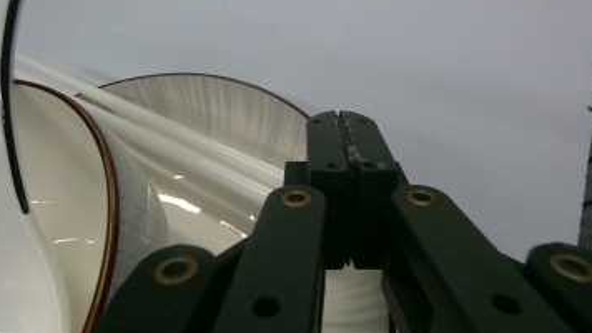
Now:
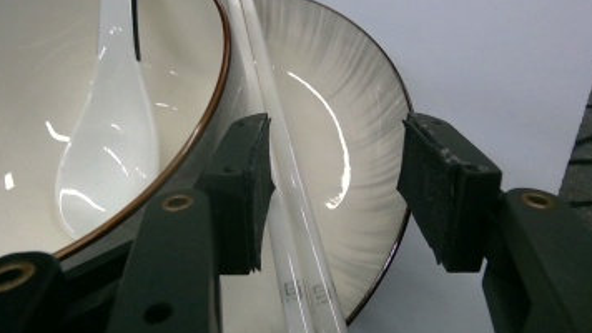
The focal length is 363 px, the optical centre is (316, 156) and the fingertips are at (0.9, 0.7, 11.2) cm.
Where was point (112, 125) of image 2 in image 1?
[1, 283]
